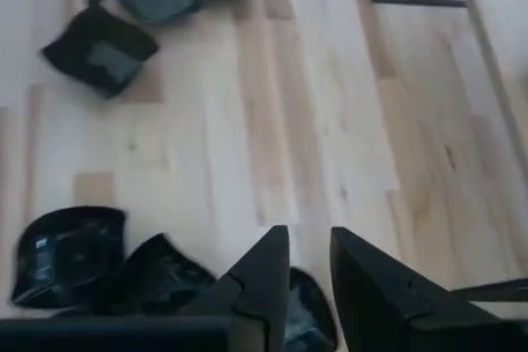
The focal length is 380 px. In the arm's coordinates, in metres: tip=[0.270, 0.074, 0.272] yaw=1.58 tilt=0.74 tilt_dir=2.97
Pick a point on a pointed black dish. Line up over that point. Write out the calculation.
Pointed black dish: at (69, 245)
Where the gripper would land: (238, 294)
Error right in the picture: about -0.150 m
Error up in the picture: about 0.036 m
Picture right, in the arm's axes = (cos(yaw), sin(yaw)) = (cos(1.58), sin(1.58)) = (-0.009, 1.000)
Picture up, in the arm's axes = (-sin(yaw), cos(yaw)) = (-1.000, -0.009)
Move = error right * picture right + error up * picture up = -0.150 * (-0.009, 1.000) + 0.036 * (-1.000, -0.009) = (-0.035, -0.150) m
Target = tip + move = (0.270, 0.074) + (-0.035, -0.150) = (0.235, -0.076) m
Distance to move = sqrt((-0.035)^2 + (-0.150)^2) = 0.154 m
Lined up to begin with (within 0.02 m)? 0.154 >= 0.02, so no
